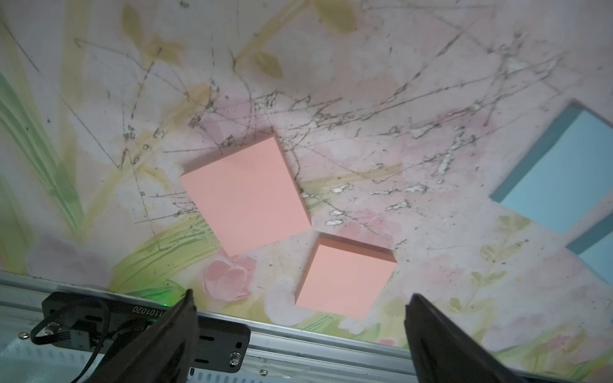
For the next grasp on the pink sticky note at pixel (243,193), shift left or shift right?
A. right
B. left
B. left
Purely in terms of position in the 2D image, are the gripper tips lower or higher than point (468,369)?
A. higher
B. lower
A. higher
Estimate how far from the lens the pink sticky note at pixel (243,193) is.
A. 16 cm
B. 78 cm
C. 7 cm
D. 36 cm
A. 16 cm
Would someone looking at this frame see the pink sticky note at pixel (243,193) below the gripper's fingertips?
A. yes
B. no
B. no
